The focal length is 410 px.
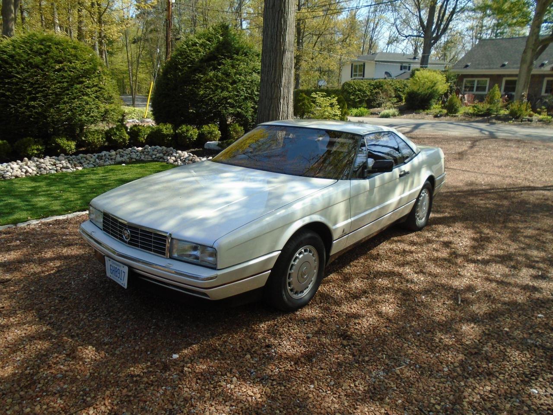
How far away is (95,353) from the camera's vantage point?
2.82m

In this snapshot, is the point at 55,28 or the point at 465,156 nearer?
the point at 465,156

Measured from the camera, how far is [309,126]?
4.46 metres

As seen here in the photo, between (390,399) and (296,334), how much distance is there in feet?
2.87

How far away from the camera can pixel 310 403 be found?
2.45m

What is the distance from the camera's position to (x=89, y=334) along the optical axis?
9.97 feet

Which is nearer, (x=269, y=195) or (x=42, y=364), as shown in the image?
(x=42, y=364)

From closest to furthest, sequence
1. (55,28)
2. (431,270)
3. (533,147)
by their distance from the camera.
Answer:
1. (431,270)
2. (533,147)
3. (55,28)

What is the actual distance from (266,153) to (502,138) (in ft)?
42.2

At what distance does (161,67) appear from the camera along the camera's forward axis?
440 inches

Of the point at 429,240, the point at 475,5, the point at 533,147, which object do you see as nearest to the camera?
the point at 429,240

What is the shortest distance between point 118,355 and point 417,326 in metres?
2.30

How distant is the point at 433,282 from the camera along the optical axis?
4113mm

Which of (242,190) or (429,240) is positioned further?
(429,240)

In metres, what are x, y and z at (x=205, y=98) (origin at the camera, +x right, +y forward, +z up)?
(-1.78, 10.20, 2.75)

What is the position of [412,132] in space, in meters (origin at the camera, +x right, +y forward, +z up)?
(5.27, 15.72, 2.91)

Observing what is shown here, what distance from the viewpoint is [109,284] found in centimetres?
384

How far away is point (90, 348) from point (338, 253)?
2.21 m

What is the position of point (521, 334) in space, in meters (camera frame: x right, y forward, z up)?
(1.94, 3.21, -1.01)

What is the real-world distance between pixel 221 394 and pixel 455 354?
1.70 meters

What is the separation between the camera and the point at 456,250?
495 centimetres

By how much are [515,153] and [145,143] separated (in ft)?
33.6

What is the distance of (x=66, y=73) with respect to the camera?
9188 millimetres
